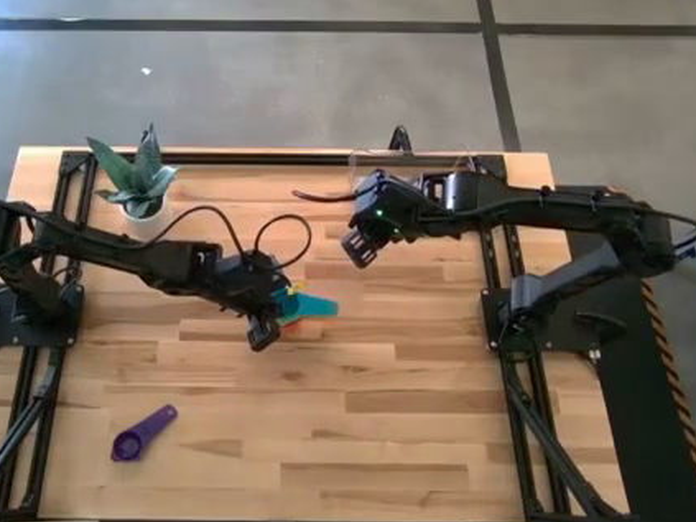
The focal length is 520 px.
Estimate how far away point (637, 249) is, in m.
0.65
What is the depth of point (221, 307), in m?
0.86
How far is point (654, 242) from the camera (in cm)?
66.8
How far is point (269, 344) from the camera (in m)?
0.85
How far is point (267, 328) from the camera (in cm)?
83.9
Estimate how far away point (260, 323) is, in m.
0.85
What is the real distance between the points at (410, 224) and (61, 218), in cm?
47.9
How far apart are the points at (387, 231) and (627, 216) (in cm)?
31.2
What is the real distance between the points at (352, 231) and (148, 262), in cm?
31.3
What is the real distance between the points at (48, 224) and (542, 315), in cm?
80.0
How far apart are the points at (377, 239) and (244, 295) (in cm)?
23.2
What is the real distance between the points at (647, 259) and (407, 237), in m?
0.30
